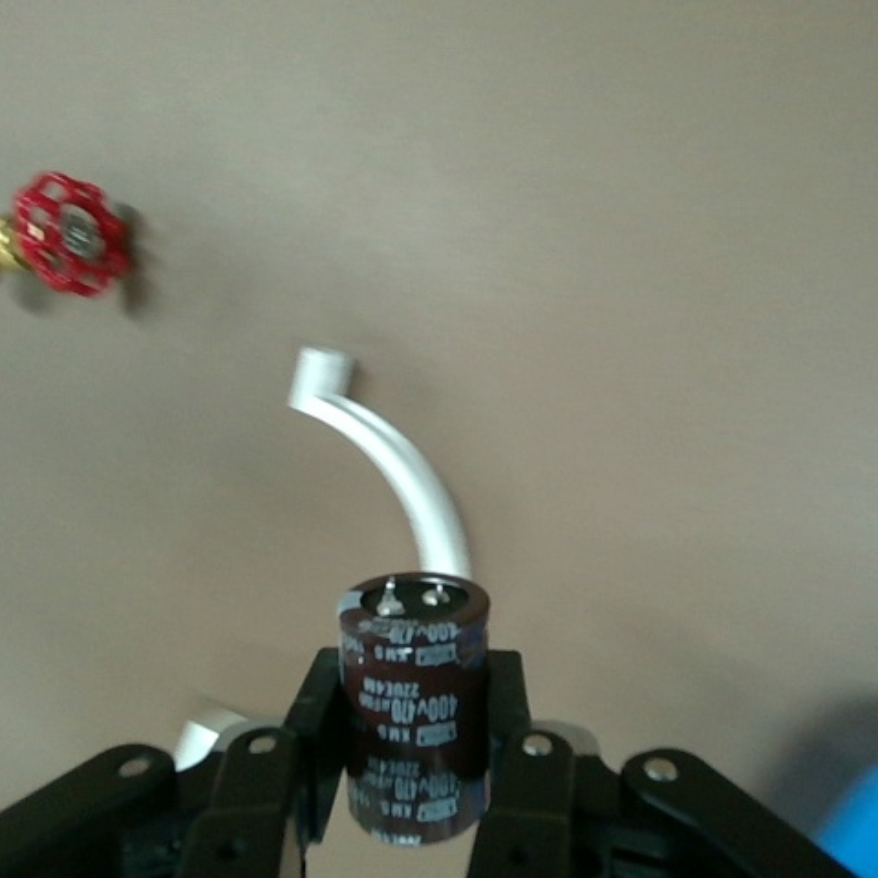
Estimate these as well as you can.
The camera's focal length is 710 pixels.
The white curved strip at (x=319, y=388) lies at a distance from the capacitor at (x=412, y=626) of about 17.2 cm.
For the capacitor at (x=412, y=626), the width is 2.5 cm.
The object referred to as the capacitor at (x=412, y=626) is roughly 5.1 cm long.
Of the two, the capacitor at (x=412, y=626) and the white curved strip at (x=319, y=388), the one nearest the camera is the capacitor.
